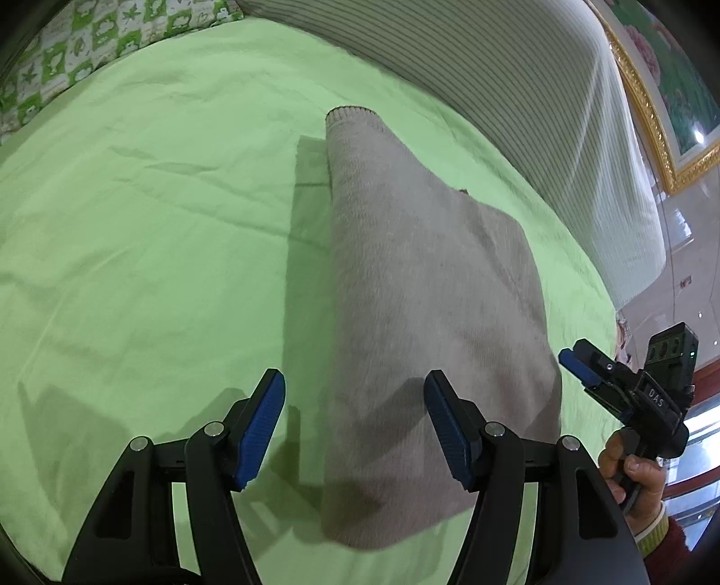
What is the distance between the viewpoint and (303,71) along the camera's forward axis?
24.4 centimetres

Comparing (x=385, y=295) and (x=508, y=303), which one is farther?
(x=508, y=303)

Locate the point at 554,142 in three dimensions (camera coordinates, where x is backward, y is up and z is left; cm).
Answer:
(-31.1, 25.8, -32.6)

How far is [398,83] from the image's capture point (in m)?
0.31

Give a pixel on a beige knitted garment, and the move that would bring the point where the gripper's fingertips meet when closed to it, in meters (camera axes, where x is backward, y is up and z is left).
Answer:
(419, 315), offset (-0.017, 0.026, -0.035)

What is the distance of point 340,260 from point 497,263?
0.16 meters

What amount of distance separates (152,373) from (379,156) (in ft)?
0.67

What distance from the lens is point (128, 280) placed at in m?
0.13

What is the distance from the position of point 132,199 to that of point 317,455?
0.21 metres

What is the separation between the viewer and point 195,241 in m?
0.16

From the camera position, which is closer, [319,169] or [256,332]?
[256,332]

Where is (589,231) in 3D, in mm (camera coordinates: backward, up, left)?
(-459, 159, -545)

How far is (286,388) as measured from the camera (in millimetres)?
159

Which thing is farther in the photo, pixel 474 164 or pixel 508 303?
pixel 474 164

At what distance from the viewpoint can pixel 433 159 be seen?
0.30m

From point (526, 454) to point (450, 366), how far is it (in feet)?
0.29

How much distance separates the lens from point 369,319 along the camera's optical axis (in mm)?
137

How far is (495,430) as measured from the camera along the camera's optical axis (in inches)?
2.83

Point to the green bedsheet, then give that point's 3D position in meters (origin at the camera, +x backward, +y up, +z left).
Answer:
(158, 203), at (-0.147, 0.066, 0.135)
